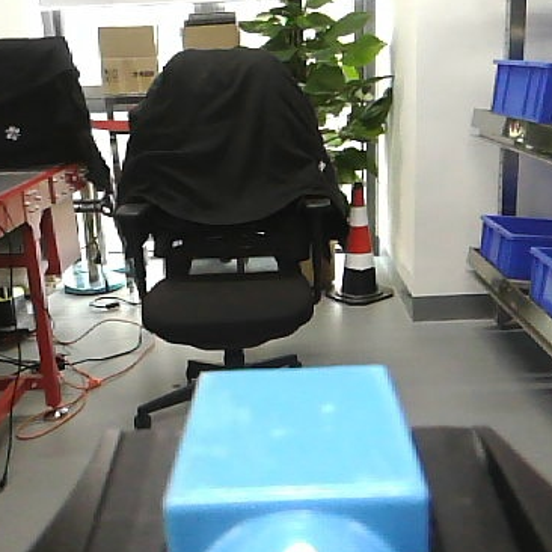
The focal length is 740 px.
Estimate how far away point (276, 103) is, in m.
2.269
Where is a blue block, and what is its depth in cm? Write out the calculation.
Pixel: (296, 504)
Edges: (165, 516), (429, 516)
Size in pixels = 429 - 165 = 264 px
Real size: about 2.8 cm
Distance from the camera = focal length * real size / size in pixels = 740 * 2.8 / 264 = 7.8 cm
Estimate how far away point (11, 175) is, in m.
2.365
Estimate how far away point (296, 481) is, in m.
0.080
